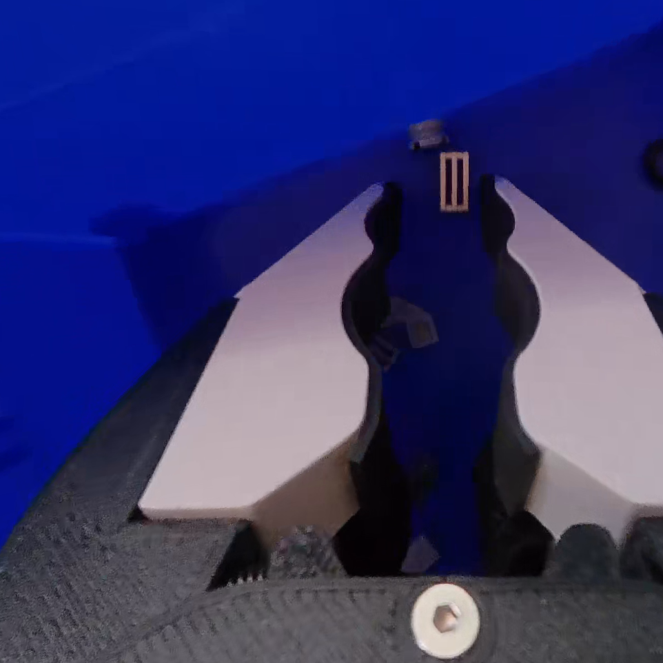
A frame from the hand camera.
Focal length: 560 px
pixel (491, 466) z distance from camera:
157 millimeters
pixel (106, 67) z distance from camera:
83 millimeters
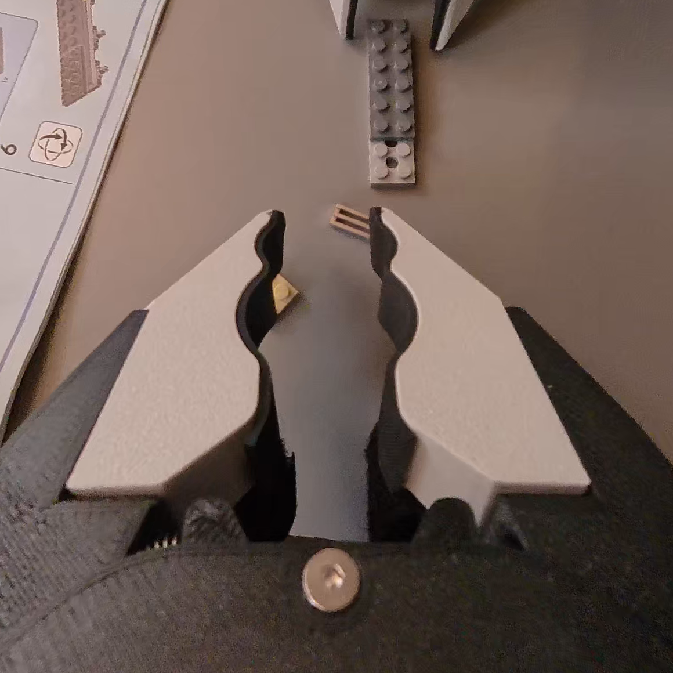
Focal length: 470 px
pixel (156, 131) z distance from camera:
161 millimeters
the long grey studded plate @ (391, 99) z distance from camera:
159 millimeters
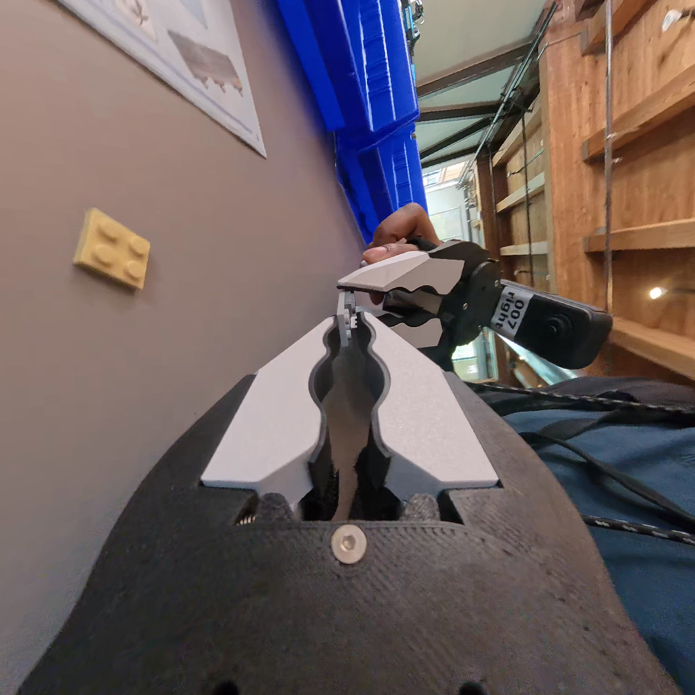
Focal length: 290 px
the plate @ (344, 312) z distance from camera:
138 millimeters
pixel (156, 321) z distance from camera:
94 millimeters
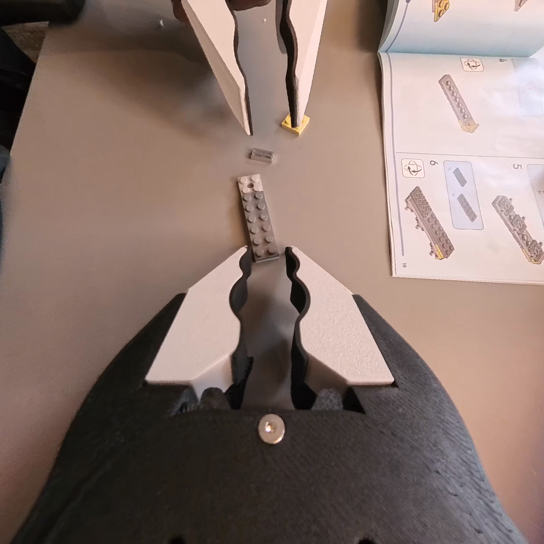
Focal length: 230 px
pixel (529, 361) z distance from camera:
140 millimeters
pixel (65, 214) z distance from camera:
161 millimeters
